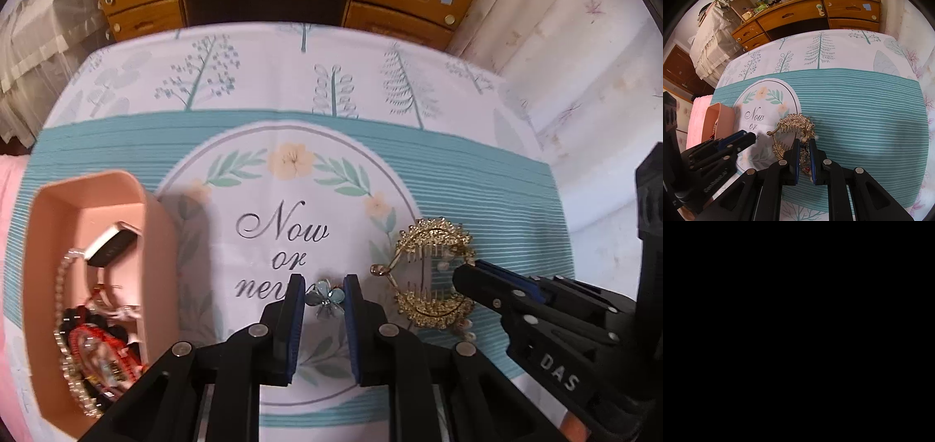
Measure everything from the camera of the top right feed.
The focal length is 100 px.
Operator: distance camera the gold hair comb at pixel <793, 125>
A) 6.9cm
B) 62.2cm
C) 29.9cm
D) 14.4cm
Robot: D) 14.4cm
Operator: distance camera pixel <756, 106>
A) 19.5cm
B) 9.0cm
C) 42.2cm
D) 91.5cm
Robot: A) 19.5cm
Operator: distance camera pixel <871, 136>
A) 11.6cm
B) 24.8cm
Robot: A) 11.6cm
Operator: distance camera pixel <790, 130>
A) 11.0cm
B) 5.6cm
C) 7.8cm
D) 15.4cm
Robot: D) 15.4cm
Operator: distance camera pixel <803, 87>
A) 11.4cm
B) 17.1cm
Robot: B) 17.1cm
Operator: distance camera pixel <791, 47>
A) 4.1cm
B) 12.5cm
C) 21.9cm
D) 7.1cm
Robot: C) 21.9cm
